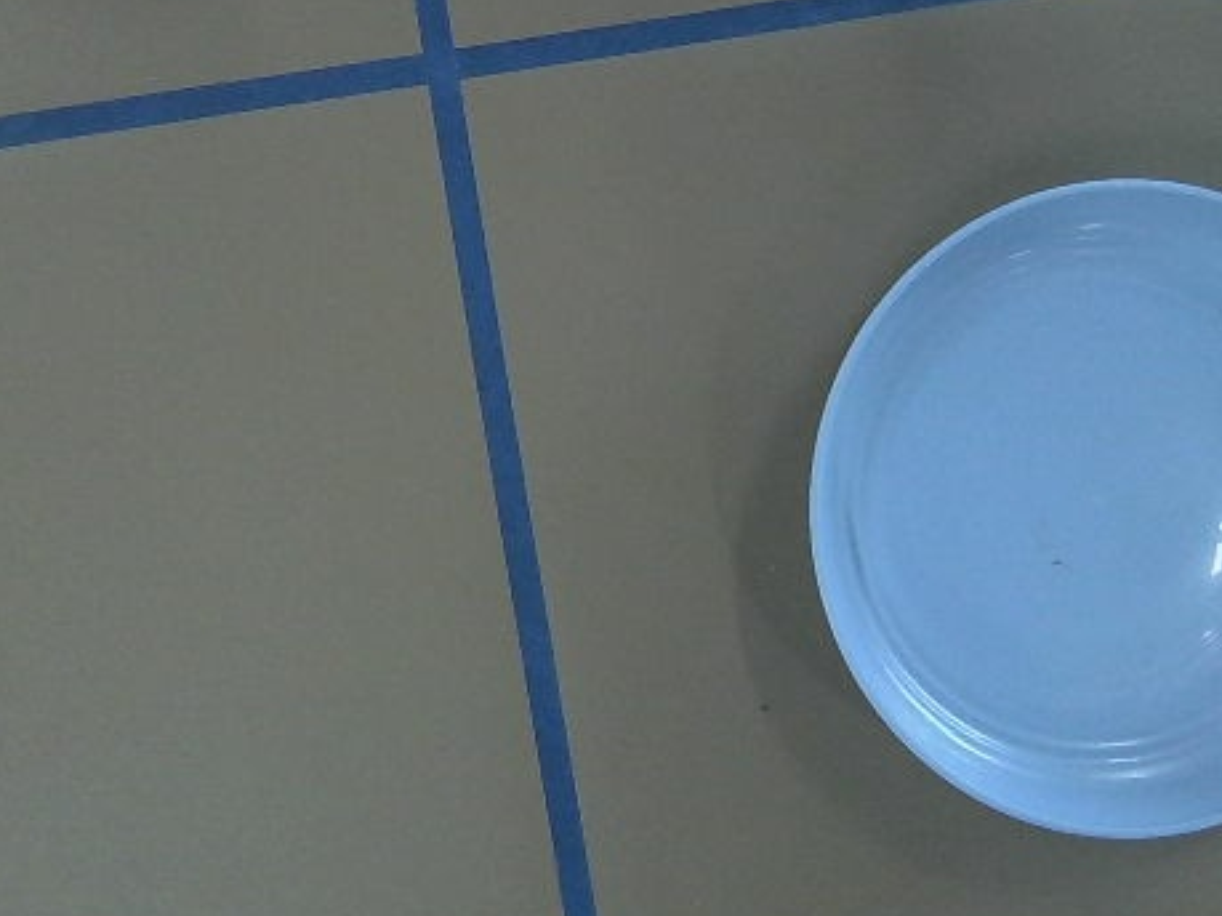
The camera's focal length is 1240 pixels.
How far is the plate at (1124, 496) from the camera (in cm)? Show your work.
Real size ≈ 20.1 cm
Edge pixels: (1122, 182), (1122, 837)
Size in the image = 837 − 182 = 655 px
Distance = focal length × real size ÷ size in the image = 1240 × 20.1 ÷ 655 = 38.1 cm
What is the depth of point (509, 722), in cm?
39.2
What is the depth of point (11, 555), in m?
0.38
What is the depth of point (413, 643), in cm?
39.0
